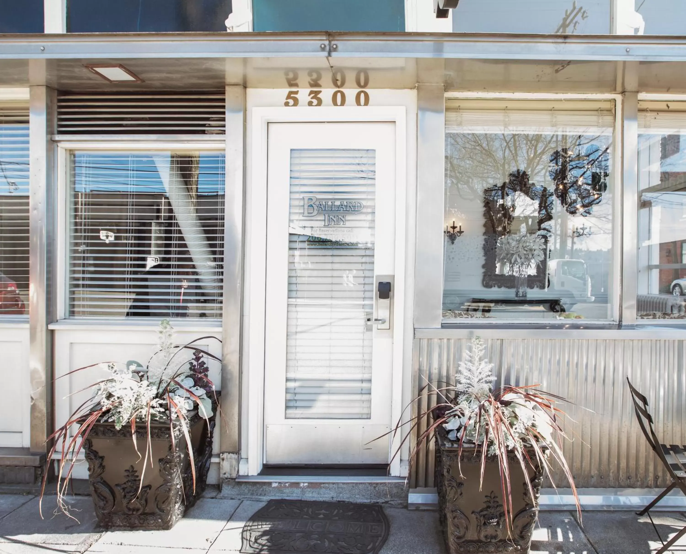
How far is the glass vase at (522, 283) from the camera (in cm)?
333.8
